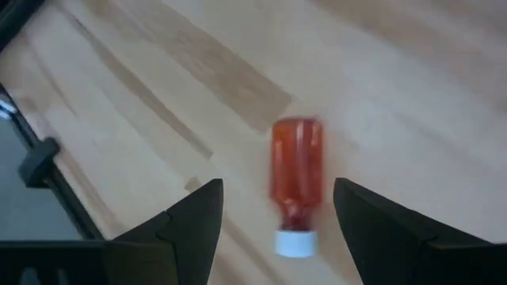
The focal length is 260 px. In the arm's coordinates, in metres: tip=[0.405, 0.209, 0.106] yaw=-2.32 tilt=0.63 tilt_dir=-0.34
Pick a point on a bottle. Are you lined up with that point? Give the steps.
Bottle: pixel (296, 142)
Going straight down, the gripper lands at: (302, 193)
Error right in the picture ≈ -0.003 m
Error up in the picture ≈ 0.038 m
Picture right, in the arm's axes = (cos(yaw), sin(yaw)) = (cos(-2.32), sin(-2.32)) = (-0.681, -0.732)
Picture up, in the arm's axes = (-sin(yaw), cos(yaw)) = (0.732, -0.681)
Move = error right × picture right + error up × picture up = -0.003 × (-0.681, -0.732) + 0.038 × (0.732, -0.681) = (0.030, -0.024) m
New position = tip + move = (0.405, 0.209) + (0.030, -0.024) = (0.435, 0.185) m
Distance to move = √(0.030² + (-0.024)²) = 0.038 m
Lined up (within 0.02 m)? 0.038 ≥ 0.02, so no
